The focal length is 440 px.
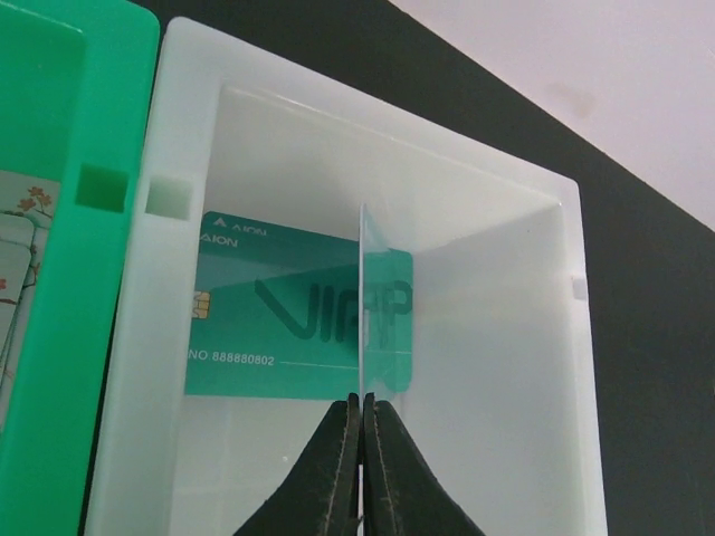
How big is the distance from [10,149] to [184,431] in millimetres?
90

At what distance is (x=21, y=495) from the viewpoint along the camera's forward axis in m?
0.056

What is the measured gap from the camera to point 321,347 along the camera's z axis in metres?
0.154

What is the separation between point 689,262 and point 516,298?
0.289m

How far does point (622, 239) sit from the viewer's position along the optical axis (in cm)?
29.3

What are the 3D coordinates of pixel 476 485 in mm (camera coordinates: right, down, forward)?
(38, 69, 140)

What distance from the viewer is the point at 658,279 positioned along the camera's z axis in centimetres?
30.7

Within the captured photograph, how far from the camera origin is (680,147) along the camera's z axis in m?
0.292

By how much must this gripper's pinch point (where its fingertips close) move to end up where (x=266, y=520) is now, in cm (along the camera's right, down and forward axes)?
(-1.1, -0.4, -4.5)

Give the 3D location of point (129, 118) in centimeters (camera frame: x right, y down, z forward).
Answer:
(-3.8, -2.5, 7.1)

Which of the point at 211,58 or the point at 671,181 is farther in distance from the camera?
the point at 671,181

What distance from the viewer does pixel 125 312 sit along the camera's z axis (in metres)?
0.066

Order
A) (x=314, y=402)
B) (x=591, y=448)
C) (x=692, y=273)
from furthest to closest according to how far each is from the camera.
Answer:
(x=692, y=273) → (x=314, y=402) → (x=591, y=448)

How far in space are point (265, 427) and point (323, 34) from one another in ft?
0.547

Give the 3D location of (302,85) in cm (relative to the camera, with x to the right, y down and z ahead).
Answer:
(-1.2, -3.8, 8.9)

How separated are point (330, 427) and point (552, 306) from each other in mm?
82

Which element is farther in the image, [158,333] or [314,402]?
[314,402]

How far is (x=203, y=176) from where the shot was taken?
2.99 inches

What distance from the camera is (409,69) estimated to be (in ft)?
0.717

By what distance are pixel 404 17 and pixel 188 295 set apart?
0.692 ft

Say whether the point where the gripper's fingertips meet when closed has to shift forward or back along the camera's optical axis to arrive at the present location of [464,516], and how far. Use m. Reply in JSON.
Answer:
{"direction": "back", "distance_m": 0.044}

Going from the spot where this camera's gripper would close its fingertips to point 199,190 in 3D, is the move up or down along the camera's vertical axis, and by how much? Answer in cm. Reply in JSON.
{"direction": "up", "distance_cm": 4.7}

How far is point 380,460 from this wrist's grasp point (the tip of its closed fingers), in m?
0.031

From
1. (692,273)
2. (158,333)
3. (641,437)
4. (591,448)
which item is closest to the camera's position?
(158,333)

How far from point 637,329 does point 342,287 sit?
0.733ft

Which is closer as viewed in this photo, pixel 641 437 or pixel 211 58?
pixel 211 58

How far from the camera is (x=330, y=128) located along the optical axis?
0.312 feet
